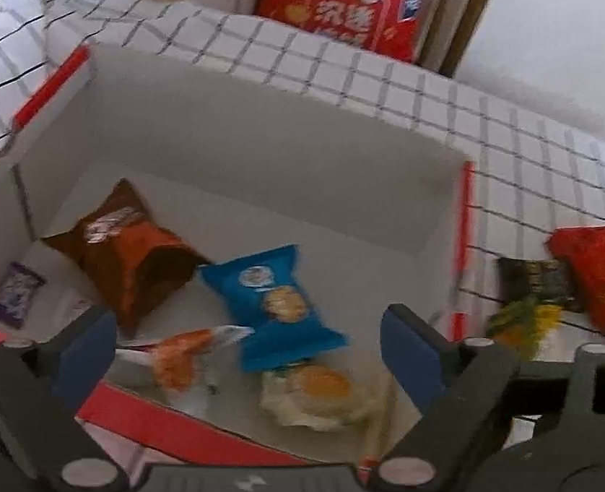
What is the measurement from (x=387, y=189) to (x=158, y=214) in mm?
167

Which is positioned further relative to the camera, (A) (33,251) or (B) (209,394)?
(A) (33,251)

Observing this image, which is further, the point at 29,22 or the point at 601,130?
the point at 601,130

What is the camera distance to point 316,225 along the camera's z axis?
0.415 metres

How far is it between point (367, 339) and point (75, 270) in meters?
0.203

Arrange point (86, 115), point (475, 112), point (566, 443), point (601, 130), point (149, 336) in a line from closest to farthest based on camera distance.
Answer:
point (566, 443), point (149, 336), point (86, 115), point (475, 112), point (601, 130)

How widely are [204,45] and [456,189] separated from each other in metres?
0.326

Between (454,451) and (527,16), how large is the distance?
4.059 ft

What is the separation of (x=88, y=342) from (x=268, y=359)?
0.211 meters

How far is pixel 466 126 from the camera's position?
0.538 metres

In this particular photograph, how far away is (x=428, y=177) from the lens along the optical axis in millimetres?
358

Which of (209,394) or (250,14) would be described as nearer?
(209,394)

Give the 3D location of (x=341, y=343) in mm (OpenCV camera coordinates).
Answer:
(25, 61, 335)

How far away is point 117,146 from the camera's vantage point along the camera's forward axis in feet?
1.307

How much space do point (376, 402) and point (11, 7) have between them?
1.592ft

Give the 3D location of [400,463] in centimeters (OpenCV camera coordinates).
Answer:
(1.3, 2.8, 6.6)

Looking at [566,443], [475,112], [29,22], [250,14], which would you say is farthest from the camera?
[250,14]

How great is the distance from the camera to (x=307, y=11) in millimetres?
978

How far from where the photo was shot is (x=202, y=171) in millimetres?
401

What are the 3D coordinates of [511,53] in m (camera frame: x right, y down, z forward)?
(0.502, -0.436, 1.151)

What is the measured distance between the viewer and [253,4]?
0.988m

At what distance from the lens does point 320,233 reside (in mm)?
412

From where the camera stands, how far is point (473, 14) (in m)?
1.008
